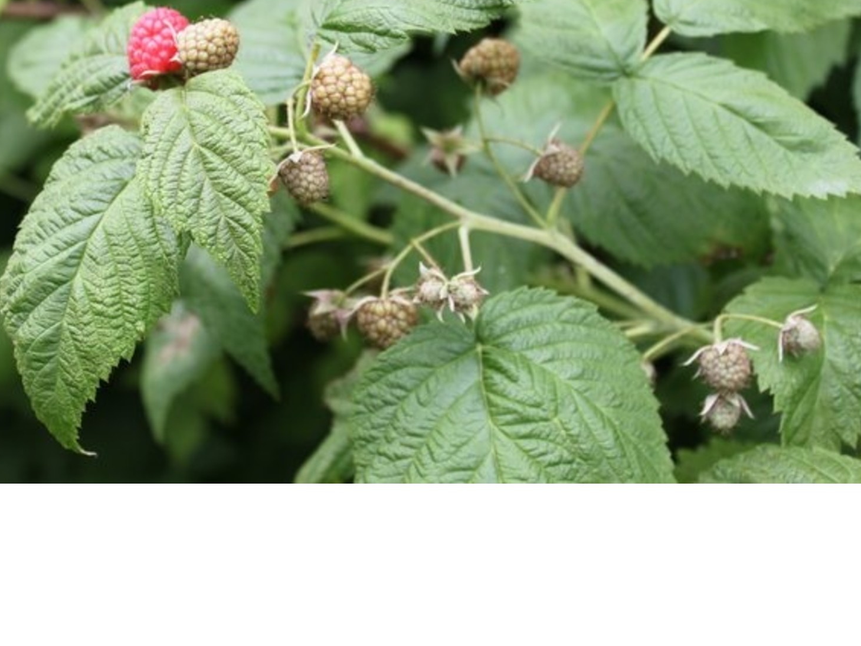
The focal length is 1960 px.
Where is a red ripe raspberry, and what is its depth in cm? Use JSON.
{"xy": [154, 43], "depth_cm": 48.6}
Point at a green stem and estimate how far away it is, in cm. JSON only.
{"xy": [530, 237], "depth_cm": 53.4}
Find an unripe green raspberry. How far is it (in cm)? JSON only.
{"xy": [724, 365], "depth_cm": 49.1}
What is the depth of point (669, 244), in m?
0.582
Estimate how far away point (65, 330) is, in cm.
46.3
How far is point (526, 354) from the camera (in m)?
0.497
